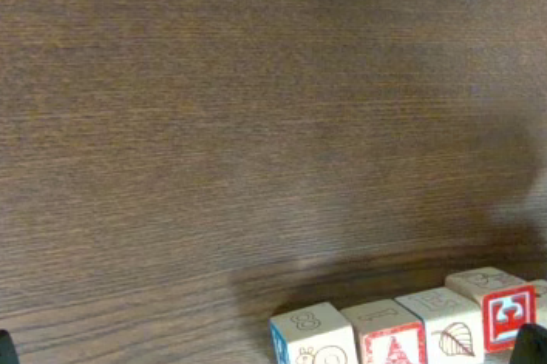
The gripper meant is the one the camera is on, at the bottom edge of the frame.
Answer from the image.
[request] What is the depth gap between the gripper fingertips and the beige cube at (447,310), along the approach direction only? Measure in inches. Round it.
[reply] About 5in.
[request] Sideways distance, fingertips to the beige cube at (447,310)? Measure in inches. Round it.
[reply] From here, 3in right.
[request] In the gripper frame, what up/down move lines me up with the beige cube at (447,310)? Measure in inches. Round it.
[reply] You'd move 4in down.
